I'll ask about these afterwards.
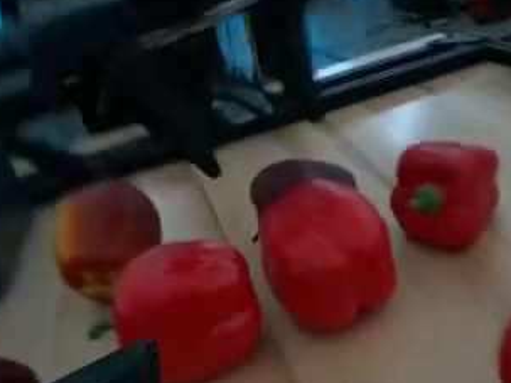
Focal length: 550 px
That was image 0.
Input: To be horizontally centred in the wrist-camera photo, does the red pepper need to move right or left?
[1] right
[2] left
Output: [2]
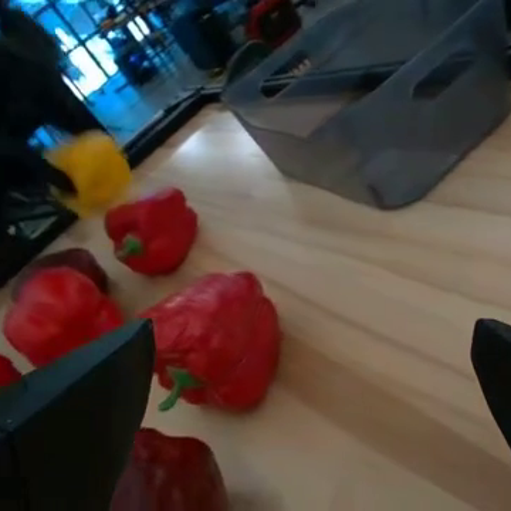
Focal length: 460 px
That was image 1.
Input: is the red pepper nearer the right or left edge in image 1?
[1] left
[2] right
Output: [1]
